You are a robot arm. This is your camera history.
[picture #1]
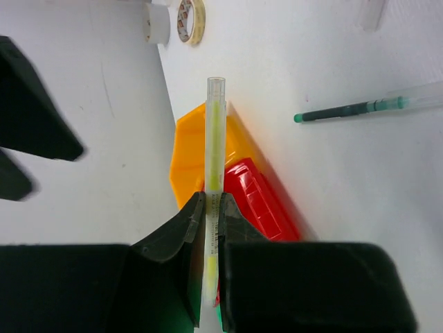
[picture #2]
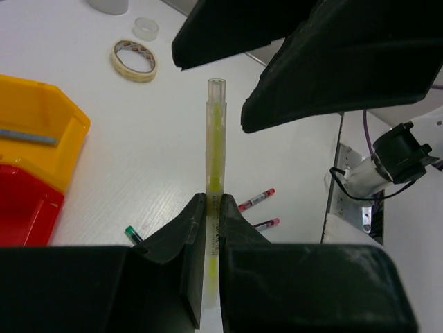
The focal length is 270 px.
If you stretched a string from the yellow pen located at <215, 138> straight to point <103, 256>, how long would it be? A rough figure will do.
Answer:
About 0.09 metres.
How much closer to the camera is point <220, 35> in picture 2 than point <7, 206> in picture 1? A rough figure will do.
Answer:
0.44 metres.
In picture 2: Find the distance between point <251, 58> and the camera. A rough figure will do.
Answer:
About 0.68 metres.
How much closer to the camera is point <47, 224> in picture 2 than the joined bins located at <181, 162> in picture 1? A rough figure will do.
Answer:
0.18 metres.
